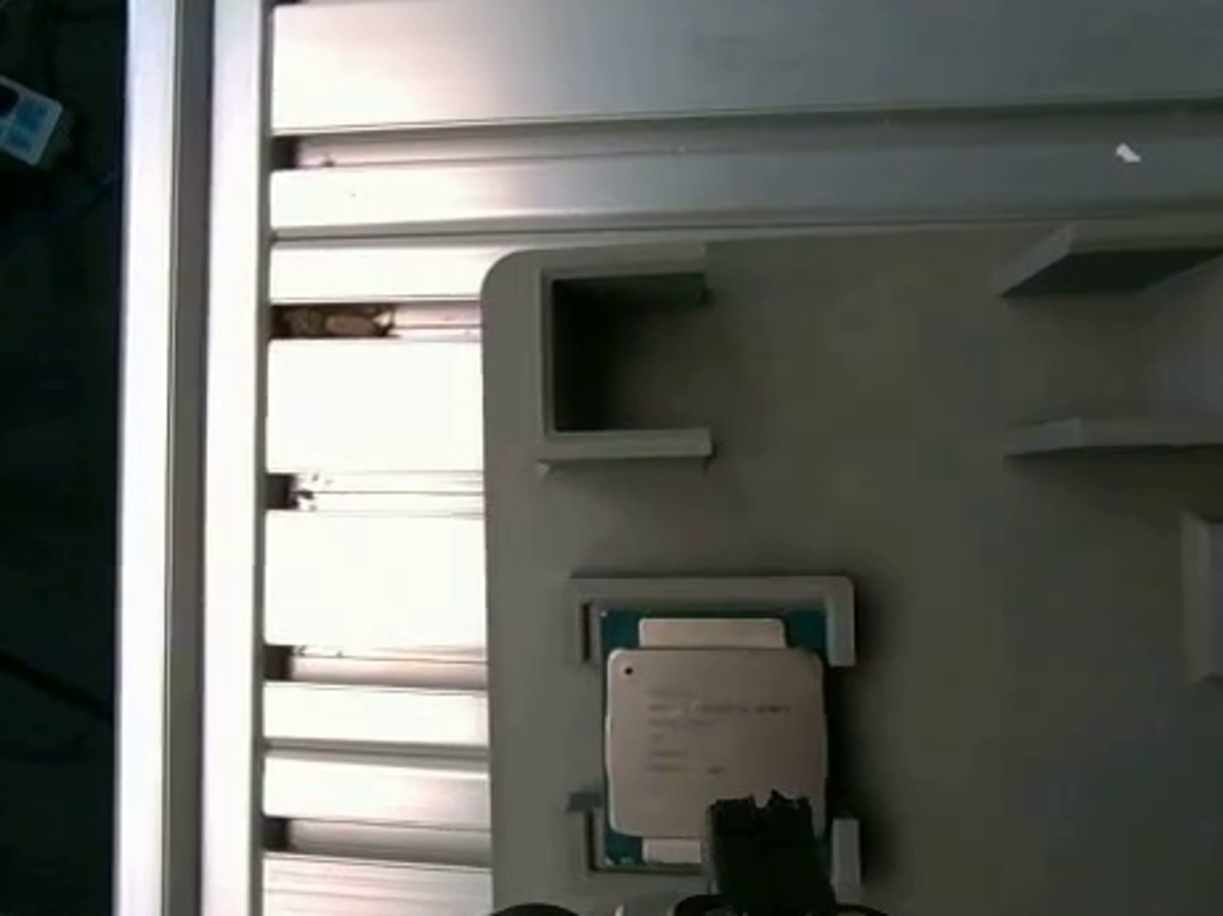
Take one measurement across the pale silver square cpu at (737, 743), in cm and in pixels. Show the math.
Actual span: about 4.2 cm
Opposite edges: (606, 743), (826, 743)
Apparent span = 826 - 606 = 220 px
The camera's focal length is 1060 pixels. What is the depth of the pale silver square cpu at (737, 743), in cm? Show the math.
Depth = focal length * actual span / apparent span = 1060 * 4.2 / 220 = 20.2 cm
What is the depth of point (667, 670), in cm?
20.5
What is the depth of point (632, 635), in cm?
21.1
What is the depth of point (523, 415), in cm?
22.7
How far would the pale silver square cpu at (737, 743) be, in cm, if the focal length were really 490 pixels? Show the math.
Depth = focal length * actual span / apparent span = 490 * 4.2 / 220 = 9.4 cm
